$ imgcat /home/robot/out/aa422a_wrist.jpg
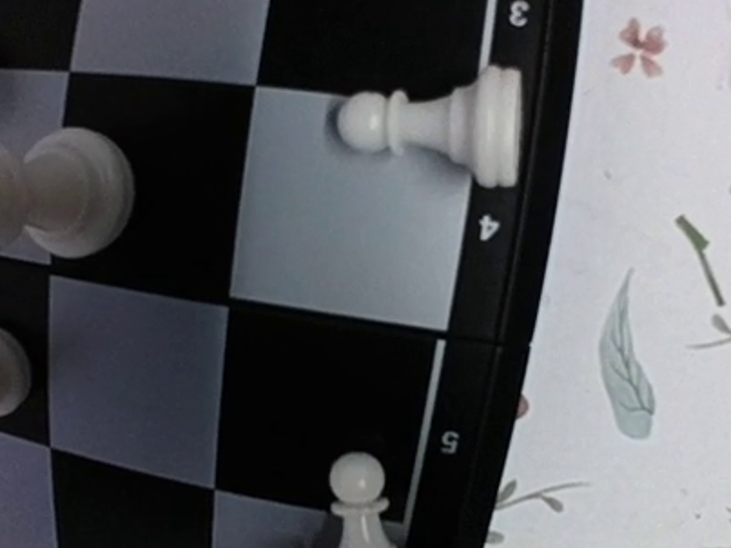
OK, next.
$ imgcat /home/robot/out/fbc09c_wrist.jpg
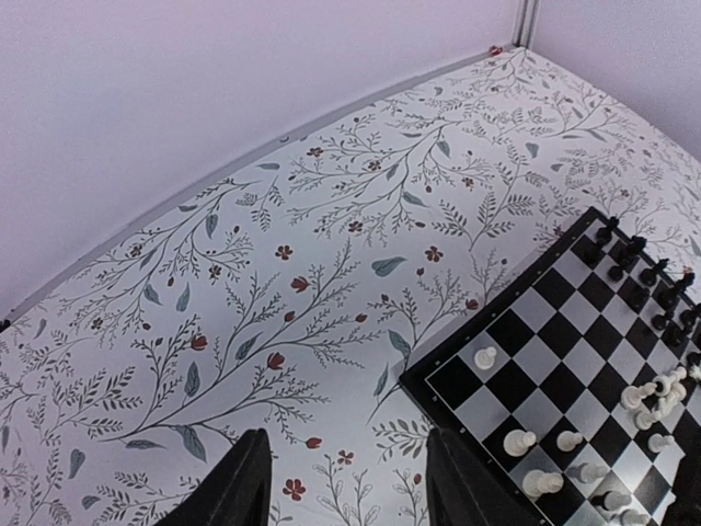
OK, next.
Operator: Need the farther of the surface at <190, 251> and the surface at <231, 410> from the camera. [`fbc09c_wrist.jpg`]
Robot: The surface at <190, 251>.
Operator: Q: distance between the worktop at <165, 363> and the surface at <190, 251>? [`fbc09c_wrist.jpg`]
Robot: 12.1 centimeters.
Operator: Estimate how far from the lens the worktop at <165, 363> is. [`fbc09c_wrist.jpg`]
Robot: 29.8 centimeters.
